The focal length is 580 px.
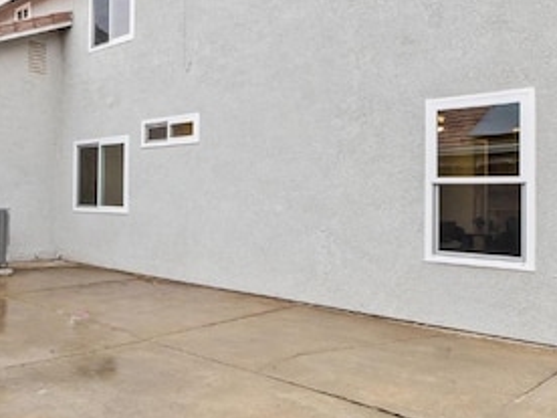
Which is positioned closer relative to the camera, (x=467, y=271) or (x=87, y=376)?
(x=87, y=376)

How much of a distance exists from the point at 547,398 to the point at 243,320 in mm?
3164

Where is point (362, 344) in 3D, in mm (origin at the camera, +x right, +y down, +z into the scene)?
(765, 1317, 5704)

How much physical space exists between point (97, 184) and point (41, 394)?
7.16 m

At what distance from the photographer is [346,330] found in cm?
628

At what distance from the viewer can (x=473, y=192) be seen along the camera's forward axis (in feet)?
21.0

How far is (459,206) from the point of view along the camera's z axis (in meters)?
6.45

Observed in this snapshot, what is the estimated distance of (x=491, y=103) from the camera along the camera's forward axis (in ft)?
20.7

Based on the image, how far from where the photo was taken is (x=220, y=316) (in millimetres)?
6748

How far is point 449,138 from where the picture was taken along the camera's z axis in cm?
654

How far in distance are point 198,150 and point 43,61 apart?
4.61 meters

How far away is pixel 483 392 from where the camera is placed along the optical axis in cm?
447

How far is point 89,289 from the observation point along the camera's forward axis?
8108 millimetres

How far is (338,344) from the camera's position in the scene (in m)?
5.66

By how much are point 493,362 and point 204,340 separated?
8.44 feet

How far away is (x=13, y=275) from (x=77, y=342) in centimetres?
463

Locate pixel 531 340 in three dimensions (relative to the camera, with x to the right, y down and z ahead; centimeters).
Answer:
(236, 128, 595)

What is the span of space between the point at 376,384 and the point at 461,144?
302cm

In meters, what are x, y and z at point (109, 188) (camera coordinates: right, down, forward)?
(-3.13, -0.36, 10.30)

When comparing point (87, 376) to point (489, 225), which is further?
point (489, 225)
